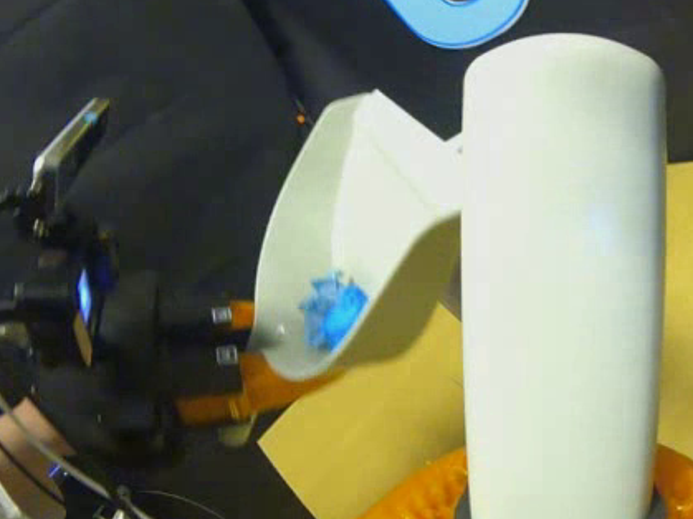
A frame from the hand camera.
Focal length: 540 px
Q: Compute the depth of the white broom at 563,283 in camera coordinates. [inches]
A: Roughly 3.4 inches.
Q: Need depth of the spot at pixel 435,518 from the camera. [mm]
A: Roughly 107 millimeters.
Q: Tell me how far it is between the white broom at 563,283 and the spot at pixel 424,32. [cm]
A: Straight line: 153.6 centimeters.
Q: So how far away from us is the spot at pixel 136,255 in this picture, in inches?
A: Close to 58.1 inches.
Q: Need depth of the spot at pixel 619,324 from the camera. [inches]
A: I'd estimate 3.3 inches.
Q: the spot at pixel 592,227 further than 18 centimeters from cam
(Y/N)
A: N
